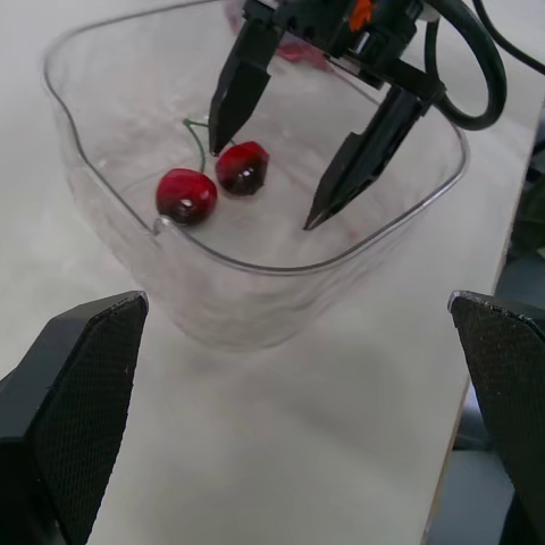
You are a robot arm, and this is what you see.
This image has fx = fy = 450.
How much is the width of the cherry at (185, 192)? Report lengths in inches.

1.2 inches

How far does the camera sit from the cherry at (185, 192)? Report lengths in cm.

22.3 centimeters

